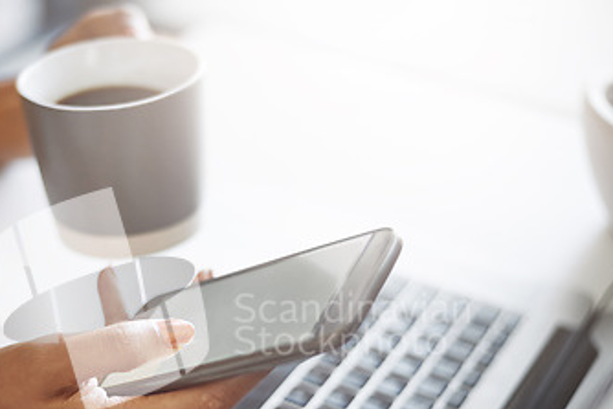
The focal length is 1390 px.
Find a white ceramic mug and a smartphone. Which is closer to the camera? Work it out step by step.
White ceramic mug: pixel (120, 138), depth ≈ 61.6 cm
Smartphone: pixel (268, 312), depth ≈ 55.1 cm
Comparison: 55.1 < 61.6
Answer: smartphone
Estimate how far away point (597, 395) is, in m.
0.609
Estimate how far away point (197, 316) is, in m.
0.551
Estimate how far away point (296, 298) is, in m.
0.548
